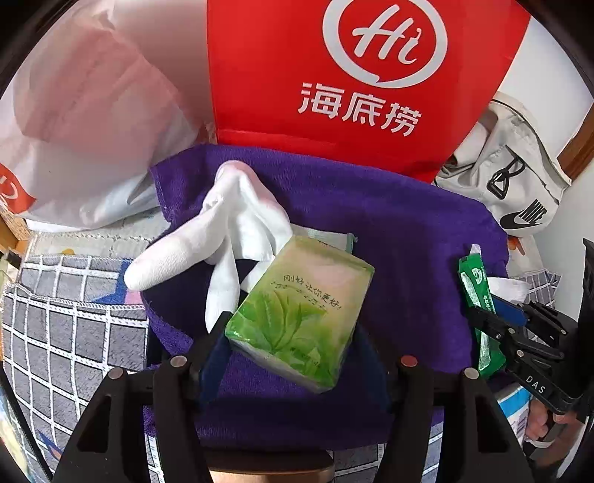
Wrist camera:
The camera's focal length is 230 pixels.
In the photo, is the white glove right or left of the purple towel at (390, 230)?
left
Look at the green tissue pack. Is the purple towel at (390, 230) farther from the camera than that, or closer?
farther
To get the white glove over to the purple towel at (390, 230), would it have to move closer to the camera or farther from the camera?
farther
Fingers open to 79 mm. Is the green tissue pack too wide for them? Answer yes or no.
No
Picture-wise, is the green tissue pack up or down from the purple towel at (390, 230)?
down
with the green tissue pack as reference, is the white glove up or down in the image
up
